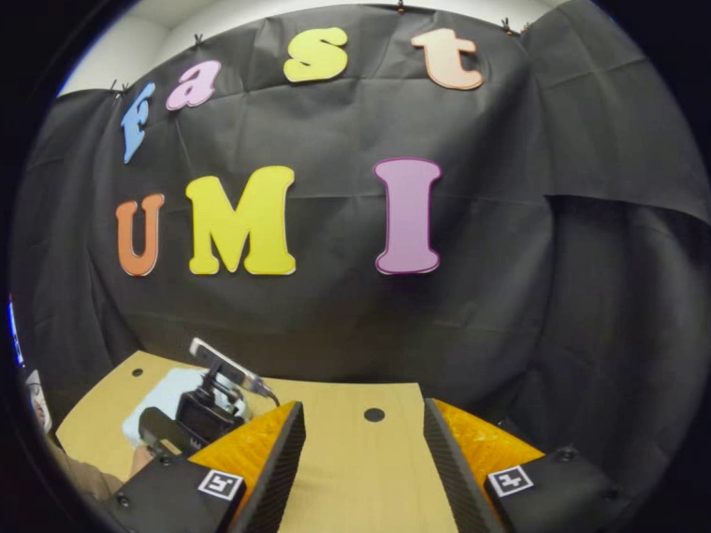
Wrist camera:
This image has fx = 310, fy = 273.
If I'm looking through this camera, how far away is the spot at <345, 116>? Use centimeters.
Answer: Its depth is about 74.0 cm.
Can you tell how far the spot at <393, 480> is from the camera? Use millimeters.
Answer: 474 mm, roughly.
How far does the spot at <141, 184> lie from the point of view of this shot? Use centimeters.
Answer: Roughly 84.5 cm.
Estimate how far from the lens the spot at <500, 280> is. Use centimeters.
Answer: Its depth is about 78.2 cm.
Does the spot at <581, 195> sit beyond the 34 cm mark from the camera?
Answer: yes
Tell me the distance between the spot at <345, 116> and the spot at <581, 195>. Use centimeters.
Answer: Just about 66.4 cm.
